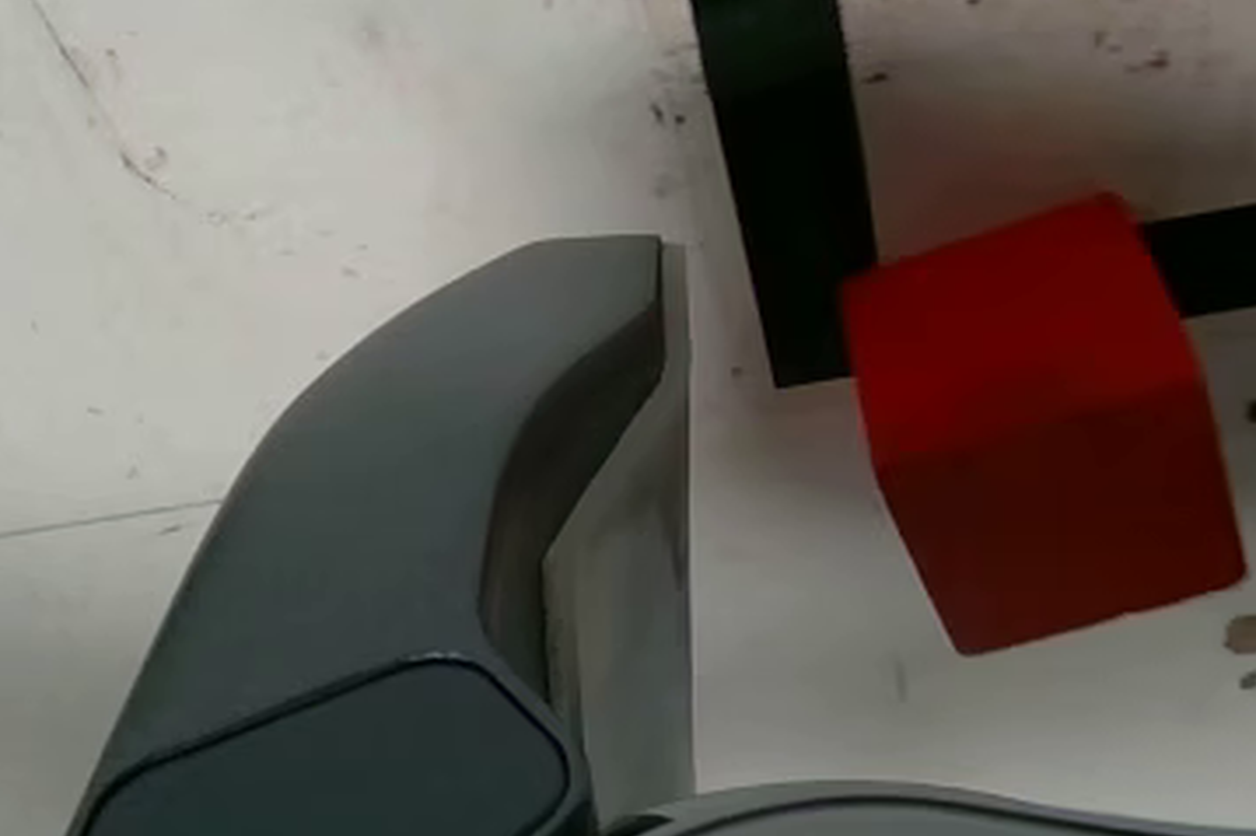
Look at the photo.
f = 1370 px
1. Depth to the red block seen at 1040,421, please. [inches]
Along the camera's viewing axis, the red block seen at 1040,421 is 6.4 inches out.
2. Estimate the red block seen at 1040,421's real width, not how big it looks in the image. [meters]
The width across the red block seen at 1040,421 works out to 0.039 meters.
